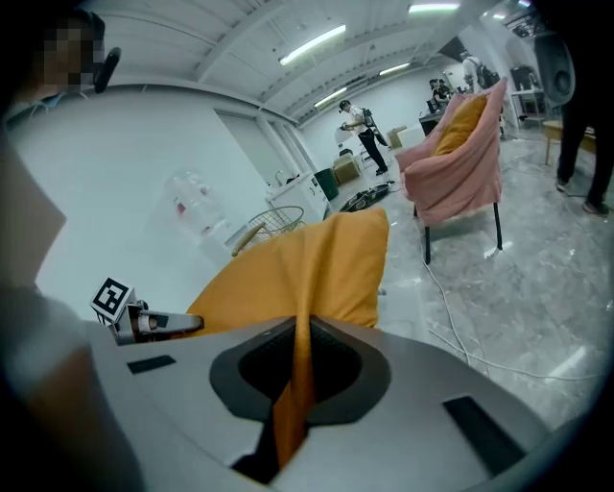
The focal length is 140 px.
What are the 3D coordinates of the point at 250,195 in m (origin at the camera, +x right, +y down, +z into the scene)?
(-0.645, -0.587, 1.627)

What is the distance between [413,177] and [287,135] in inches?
172.10

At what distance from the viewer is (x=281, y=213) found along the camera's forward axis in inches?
75.49

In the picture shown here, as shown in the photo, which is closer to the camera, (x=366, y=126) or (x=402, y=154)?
(x=402, y=154)

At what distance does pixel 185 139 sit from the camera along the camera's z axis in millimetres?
1038

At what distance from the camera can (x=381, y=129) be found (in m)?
3.92

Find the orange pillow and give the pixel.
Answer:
[307,279]

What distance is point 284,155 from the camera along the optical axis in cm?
310.7

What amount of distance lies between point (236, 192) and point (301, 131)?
5.04 metres

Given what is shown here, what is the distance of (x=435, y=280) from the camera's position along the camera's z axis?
2.116 feet

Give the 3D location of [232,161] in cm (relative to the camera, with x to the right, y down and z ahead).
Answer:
(-88.6, -101.5, 153.6)

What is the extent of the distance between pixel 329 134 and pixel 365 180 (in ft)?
10.28

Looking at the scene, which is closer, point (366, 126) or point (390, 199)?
point (390, 199)

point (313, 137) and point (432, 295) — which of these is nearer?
point (432, 295)

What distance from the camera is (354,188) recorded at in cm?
285.0

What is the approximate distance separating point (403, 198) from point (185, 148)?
94.97 inches

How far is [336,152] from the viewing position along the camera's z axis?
16.090ft

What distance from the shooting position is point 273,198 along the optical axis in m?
1.83
